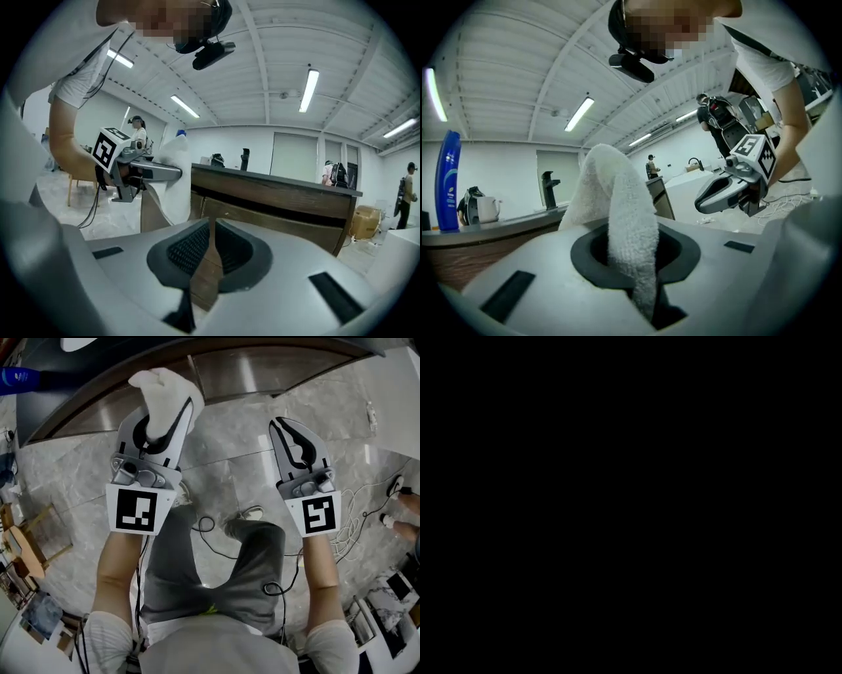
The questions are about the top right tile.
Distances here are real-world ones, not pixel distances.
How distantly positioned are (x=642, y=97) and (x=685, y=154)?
358.8cm

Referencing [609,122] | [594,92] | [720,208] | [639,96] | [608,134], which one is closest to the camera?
[720,208]

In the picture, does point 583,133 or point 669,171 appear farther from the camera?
point 669,171

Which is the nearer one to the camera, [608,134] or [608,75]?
[608,75]

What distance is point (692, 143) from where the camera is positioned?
4.478m

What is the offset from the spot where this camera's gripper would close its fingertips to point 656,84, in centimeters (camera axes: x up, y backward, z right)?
(214.4, -194.7, 59.4)

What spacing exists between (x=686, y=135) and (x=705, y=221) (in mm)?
4667

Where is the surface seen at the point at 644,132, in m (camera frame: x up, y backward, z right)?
(1.638, -4.647, 0.547)

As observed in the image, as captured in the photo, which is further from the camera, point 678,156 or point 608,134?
point 678,156

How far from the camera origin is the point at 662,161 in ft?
17.353

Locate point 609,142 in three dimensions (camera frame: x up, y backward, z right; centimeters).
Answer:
(116.7, -469.2, -114.4)

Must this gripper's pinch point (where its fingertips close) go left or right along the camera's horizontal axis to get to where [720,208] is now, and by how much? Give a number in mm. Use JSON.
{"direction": "right", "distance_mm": 136}

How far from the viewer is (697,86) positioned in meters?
2.451

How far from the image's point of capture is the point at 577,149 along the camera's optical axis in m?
3.735

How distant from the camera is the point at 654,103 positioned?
2981 millimetres

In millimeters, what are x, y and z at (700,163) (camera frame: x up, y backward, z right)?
(53, -1623, 1246)

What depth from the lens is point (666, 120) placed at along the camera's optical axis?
169.23 inches

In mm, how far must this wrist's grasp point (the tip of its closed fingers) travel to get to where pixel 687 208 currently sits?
1356

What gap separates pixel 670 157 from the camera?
16.637 ft

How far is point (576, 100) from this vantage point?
6.267 feet

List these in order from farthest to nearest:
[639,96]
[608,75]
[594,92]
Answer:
[639,96], [594,92], [608,75]

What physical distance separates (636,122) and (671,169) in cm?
299.4

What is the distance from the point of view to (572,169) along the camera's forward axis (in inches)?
136.40

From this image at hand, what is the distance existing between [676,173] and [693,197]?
414.6 cm

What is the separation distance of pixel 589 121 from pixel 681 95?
10.703 feet

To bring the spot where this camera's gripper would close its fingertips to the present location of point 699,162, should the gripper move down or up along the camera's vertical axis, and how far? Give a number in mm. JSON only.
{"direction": "up", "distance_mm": 131}

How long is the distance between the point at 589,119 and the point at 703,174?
316.5 cm
